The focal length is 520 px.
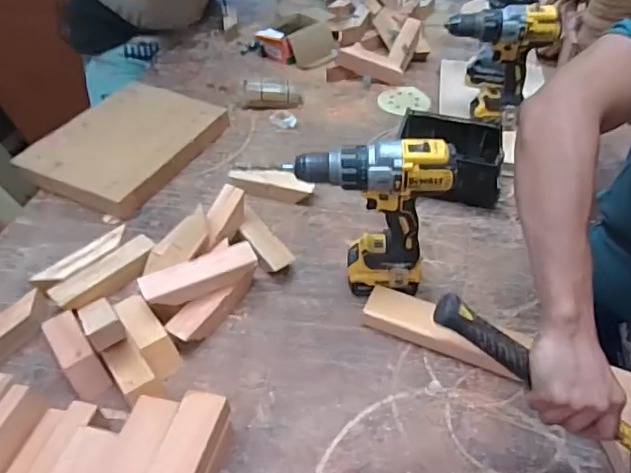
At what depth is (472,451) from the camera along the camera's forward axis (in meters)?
0.638

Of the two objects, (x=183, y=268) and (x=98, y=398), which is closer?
(x=98, y=398)

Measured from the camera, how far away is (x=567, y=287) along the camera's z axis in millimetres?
511

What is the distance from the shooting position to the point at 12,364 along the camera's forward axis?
2.504 feet

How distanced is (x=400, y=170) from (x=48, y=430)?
1.691 feet

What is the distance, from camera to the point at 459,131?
96.1 centimetres

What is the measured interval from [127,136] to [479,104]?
0.710m

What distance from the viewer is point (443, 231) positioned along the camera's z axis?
906mm

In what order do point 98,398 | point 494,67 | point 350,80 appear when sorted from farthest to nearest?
point 350,80
point 494,67
point 98,398

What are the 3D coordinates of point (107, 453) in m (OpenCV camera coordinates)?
(-0.228, 0.240, 0.604)

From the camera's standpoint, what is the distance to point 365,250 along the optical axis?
2.556ft

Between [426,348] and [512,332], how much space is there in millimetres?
128

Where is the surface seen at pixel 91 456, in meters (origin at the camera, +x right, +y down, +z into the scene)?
(-0.244, 0.242, 0.603)

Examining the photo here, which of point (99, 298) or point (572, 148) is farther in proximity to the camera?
point (99, 298)

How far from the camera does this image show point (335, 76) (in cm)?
127.6

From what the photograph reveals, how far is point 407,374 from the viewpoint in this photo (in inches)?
28.25

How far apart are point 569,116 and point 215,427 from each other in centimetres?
52.7

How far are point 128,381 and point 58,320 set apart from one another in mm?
148

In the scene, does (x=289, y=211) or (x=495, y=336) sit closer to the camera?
(x=495, y=336)

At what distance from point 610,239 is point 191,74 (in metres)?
0.997

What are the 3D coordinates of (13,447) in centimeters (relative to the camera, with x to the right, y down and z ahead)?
(-33.4, 23.4, 61.9)

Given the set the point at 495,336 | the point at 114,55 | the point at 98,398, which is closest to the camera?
the point at 495,336

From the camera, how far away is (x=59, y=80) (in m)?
2.131
